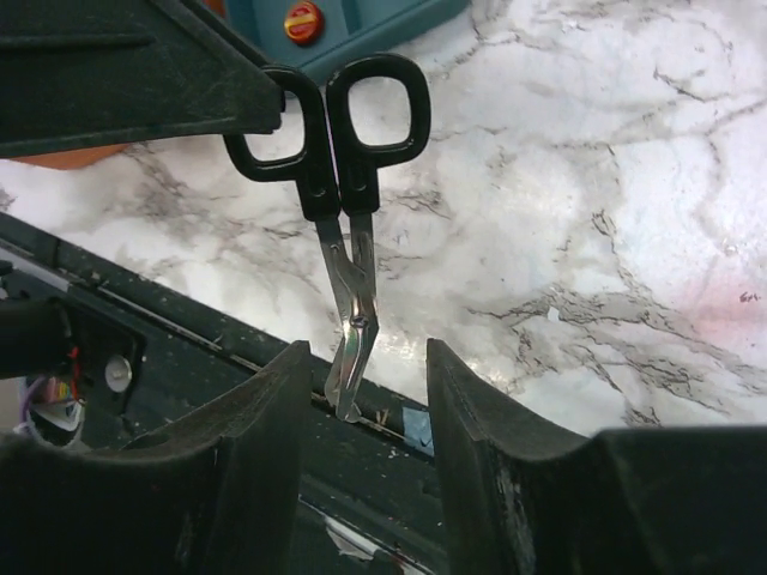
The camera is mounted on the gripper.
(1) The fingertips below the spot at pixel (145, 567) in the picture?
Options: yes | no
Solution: no
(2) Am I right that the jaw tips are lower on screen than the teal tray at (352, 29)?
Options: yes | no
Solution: yes
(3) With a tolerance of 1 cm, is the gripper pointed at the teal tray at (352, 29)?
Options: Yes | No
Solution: No
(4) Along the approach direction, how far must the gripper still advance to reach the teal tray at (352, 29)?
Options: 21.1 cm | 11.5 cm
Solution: 21.1 cm
